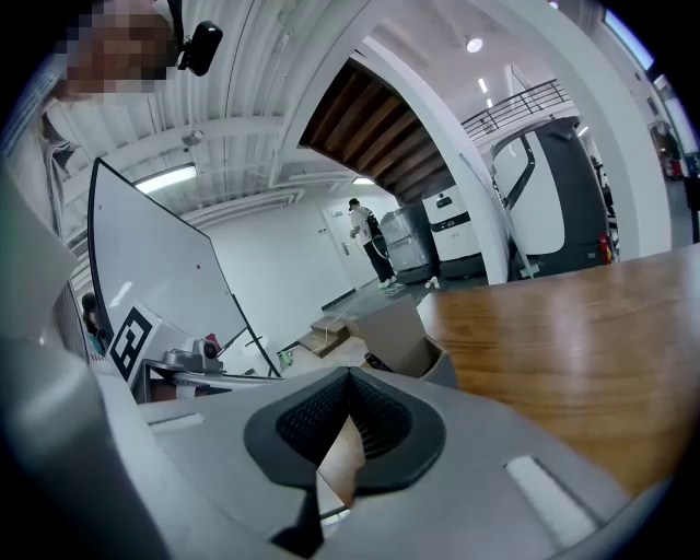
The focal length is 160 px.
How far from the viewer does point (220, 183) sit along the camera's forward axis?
186.3 centimetres

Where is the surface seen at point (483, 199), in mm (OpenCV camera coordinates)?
(881, -553, 851)

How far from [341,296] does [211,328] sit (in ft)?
8.851

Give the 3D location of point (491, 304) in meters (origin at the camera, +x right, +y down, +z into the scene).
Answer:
(0.351, 0.053, 0.338)

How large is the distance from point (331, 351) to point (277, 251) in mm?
1994

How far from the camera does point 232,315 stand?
43.80 inches

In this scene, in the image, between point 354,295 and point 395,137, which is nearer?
point 395,137

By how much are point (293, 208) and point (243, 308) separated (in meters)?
2.132

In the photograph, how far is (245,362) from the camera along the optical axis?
2.274 meters

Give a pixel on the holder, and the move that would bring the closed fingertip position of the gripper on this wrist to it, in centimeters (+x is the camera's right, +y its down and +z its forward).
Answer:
(399, 333), offset (7.1, 1.2, 10.1)

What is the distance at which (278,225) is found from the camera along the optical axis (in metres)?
2.895

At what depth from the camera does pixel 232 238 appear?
244.5 centimetres

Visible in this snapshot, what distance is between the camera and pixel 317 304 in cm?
309.6

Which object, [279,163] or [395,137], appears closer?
[395,137]

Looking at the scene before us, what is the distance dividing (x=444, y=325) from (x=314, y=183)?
3.269 meters

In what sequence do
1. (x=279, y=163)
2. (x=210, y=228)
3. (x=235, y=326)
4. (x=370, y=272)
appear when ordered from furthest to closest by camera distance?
(x=370, y=272) > (x=210, y=228) > (x=279, y=163) > (x=235, y=326)

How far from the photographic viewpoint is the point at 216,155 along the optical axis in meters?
1.387

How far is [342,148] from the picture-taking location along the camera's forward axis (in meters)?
1.972
